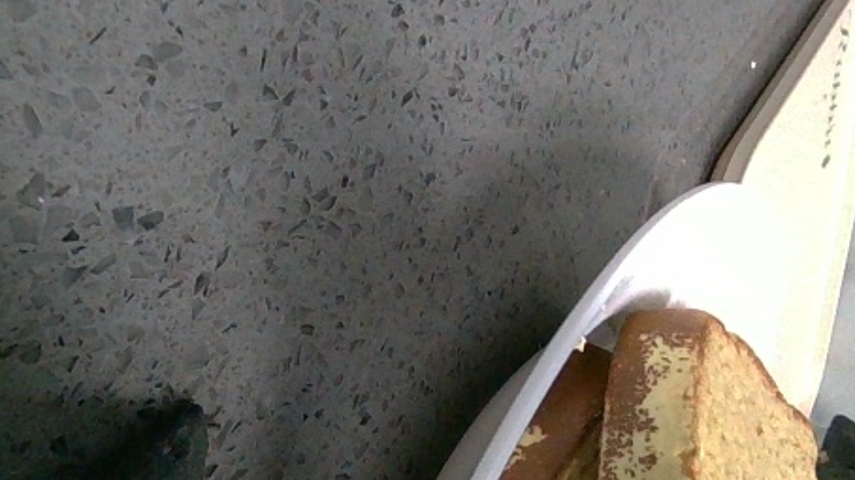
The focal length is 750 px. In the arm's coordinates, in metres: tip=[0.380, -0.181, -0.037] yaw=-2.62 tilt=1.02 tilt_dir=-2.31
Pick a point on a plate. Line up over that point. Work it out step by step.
Plate: pixel (707, 253)
Going straight down, the gripper lands at: (499, 434)
Offset right in the image: about 0.091 m
Offset up in the image: about 0.012 m
Image right, in the arm's axes = (cos(yaw), sin(yaw)) = (cos(-2.62), sin(-2.62)) = (-0.867, -0.498)
Image up, in the arm's axes = (-sin(yaw), cos(yaw)) = (0.498, -0.867)
Move = offset right * image right + offset up * image up = 0.091 * (-0.867, -0.498) + 0.012 * (0.498, -0.867) = (-0.073, -0.056) m
Target = tip + move = (0.380, -0.181) + (-0.073, -0.056) = (0.307, -0.237) m
Distance to move = sqrt((-0.073)^2 + (-0.056)^2) = 0.092 m
Already lined up (within 0.02 m)? 0.092 >= 0.02, so no
